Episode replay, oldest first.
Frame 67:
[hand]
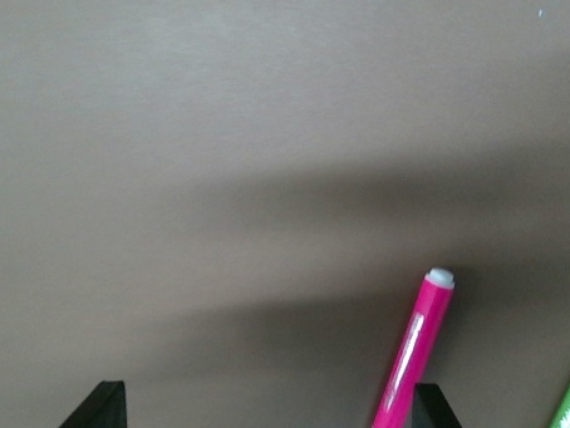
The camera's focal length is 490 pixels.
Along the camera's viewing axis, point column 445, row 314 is 0.250m out.
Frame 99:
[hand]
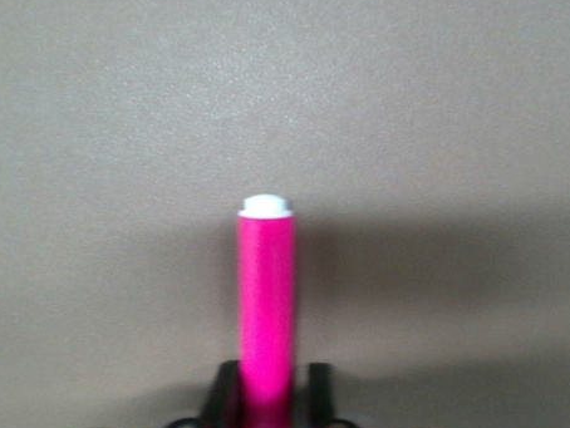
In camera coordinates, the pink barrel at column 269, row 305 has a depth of 0.141m.
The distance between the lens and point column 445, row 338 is 0.150m.
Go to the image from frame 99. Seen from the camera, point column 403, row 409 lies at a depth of 0.153m.
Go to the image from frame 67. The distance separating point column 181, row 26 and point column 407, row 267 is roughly 0.160m.
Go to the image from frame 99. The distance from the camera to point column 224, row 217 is 0.152m.
